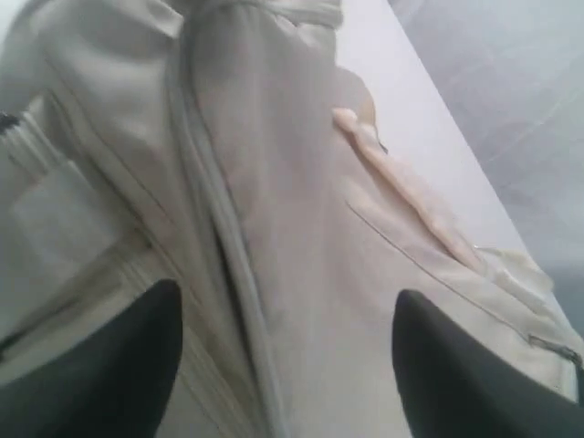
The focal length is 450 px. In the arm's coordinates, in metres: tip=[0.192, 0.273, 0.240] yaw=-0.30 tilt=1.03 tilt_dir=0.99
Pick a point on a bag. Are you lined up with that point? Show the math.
Bag: pixel (195, 146)
Where the gripper would land if lowered straight down: (183, 396)
Gap right in the image: about -0.025 m, ignoring height (the point only appears right of the landing spot because of the viewpoint)
Gap up in the image: about 0.083 m
Image right, in the arm's axes = (cos(yaw), sin(yaw)) = (cos(-0.30), sin(-0.30)) = (0.955, -0.296)
Image up, in the arm's axes = (-sin(yaw), cos(yaw)) = (0.296, 0.955)
Move = gap right * image right + gap up * image up = -0.025 * (0.955, -0.296) + 0.083 * (0.296, 0.955) = (0.001, 0.087) m
Goal = tip + move = (0.192, 0.273) + (0.001, 0.087) = (0.193, 0.360) m
Distance to move = sqrt(0.001^2 + 0.087^2) = 0.087 m
Lined up (within 0.02 m)? 0.087 >= 0.02, so no
